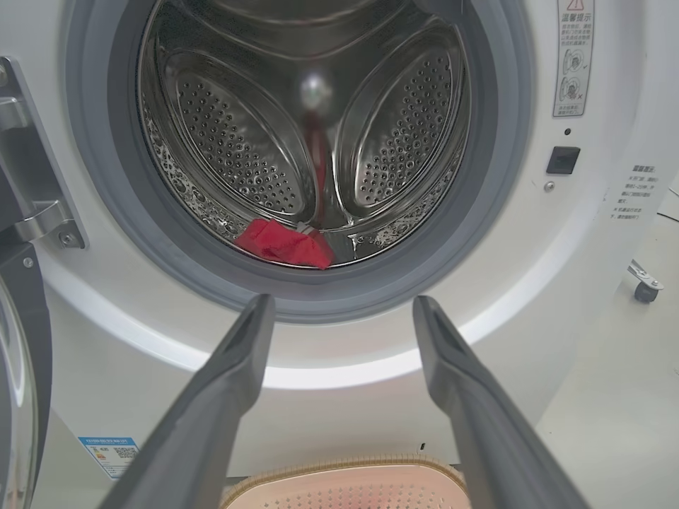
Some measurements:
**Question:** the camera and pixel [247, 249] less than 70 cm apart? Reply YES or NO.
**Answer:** YES

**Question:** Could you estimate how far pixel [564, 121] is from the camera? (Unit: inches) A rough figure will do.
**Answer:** 10 in, roughly.

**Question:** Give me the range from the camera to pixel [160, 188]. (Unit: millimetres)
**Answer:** Approximately 300 mm.

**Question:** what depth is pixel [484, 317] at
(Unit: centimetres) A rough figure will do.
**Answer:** Maybe 33 cm.

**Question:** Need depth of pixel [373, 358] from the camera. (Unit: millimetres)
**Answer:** Looks like 363 mm.

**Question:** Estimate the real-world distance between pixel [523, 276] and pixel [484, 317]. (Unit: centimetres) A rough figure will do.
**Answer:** About 5 cm apart.

